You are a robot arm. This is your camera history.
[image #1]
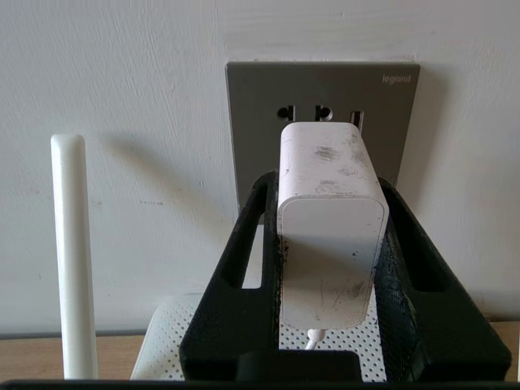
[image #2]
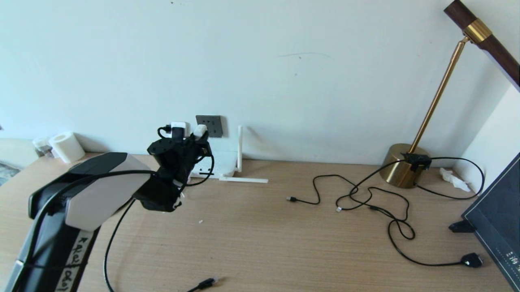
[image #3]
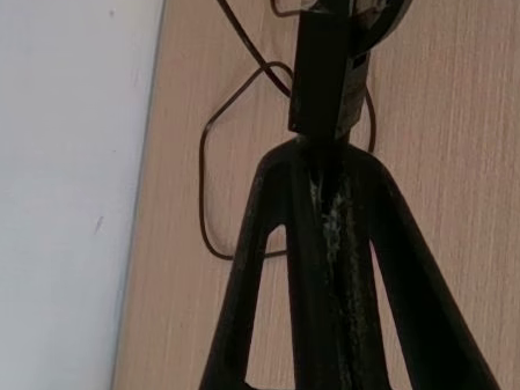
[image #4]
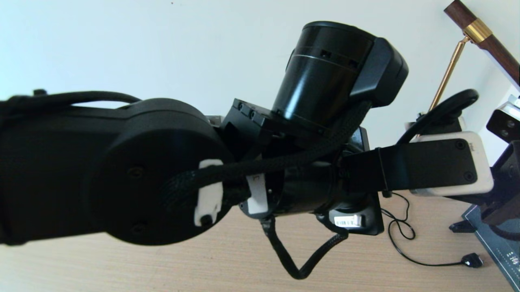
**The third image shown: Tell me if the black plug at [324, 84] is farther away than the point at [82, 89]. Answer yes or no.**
no

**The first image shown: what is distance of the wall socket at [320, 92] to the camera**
approximately 0.161 meters

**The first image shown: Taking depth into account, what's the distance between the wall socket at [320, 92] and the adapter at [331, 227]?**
approximately 0.087 meters

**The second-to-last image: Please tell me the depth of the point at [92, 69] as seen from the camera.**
approximately 0.596 meters

